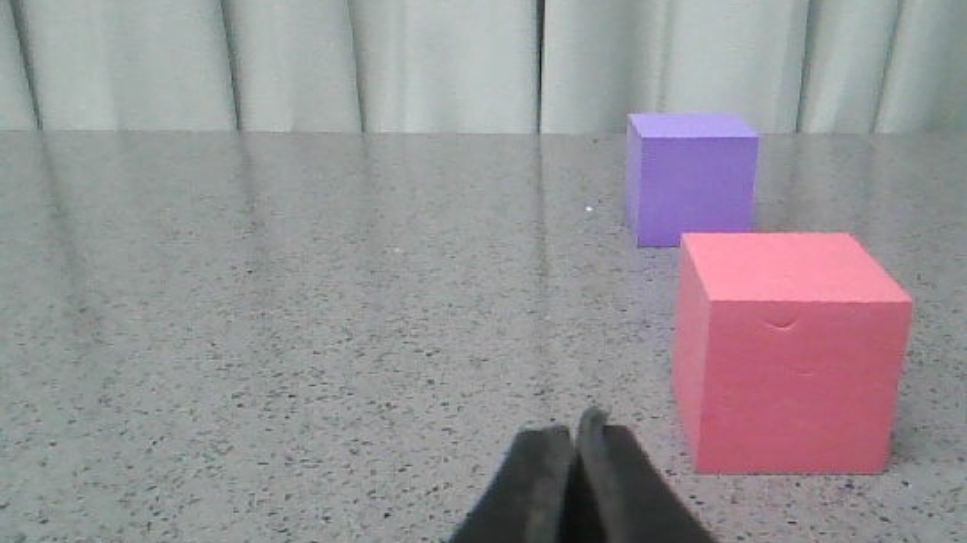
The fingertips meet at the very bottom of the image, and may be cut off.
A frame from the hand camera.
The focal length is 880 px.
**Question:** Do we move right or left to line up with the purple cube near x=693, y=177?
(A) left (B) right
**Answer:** B

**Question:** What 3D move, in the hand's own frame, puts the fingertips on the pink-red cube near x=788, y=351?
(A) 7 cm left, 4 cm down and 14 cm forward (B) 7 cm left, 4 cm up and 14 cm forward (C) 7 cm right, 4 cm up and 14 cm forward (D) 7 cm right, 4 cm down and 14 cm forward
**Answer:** D

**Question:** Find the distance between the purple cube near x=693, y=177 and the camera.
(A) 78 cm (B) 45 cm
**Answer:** B

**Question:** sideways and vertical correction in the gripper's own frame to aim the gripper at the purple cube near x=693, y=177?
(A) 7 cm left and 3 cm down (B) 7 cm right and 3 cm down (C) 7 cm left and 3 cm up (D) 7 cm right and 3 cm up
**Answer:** B

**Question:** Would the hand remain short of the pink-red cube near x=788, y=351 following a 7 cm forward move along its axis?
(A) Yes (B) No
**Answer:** A

